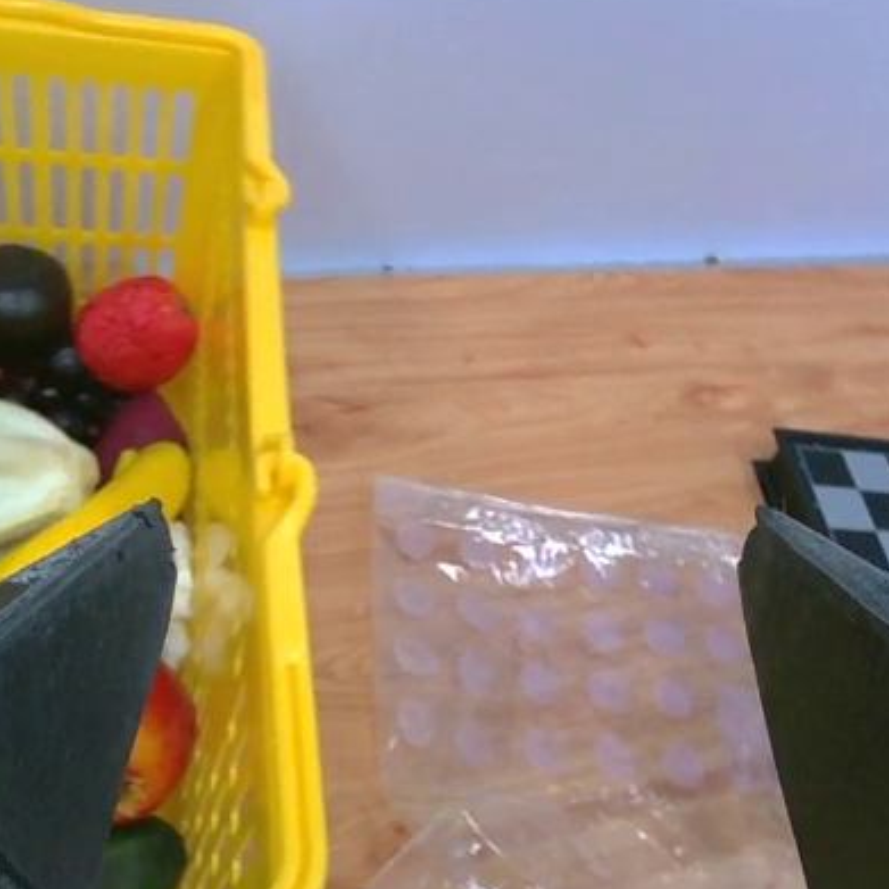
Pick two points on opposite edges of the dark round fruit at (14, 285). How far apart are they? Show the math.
Actual span ≈ 6.4 cm
Opposite edges: (14, 244), (14, 360)
Span in the image = 360 − 244 = 116 px
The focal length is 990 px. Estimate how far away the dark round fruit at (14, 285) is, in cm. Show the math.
Distance from the camera = focal length × actual span ÷ span in the image = 990 × 6.4 ÷ 116 = 54.6 cm
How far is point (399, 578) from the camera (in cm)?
59.2
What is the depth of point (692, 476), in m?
0.709
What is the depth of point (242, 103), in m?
0.473
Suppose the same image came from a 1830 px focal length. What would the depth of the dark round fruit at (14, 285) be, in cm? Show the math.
Distance from the camera = focal length × actual span ÷ span in the image = 1830 × 6.4 ÷ 116 = 101.0 cm
